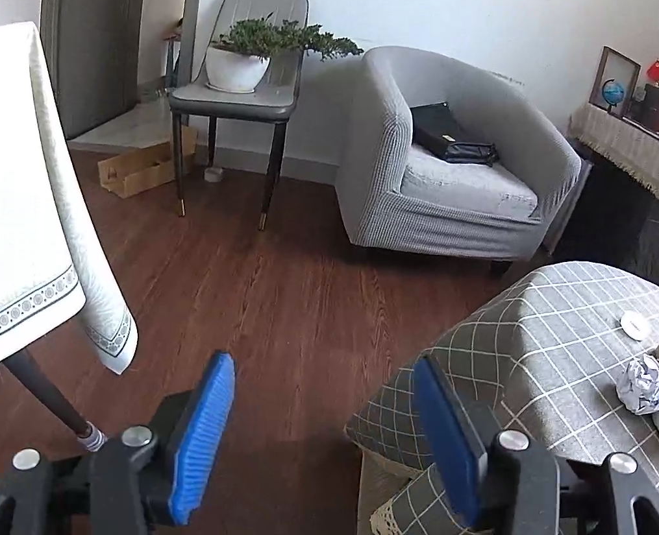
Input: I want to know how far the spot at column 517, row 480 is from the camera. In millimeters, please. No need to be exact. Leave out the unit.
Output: 65
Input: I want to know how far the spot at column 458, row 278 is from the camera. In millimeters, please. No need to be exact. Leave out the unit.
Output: 1329
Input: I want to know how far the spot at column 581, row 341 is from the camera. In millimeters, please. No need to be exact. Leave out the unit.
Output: 329
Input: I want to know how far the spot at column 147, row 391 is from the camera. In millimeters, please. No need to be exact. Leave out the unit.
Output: 767
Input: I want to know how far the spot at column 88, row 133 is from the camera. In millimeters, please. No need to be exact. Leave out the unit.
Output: 1882
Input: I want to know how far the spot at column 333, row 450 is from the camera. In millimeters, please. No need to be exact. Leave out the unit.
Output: 748
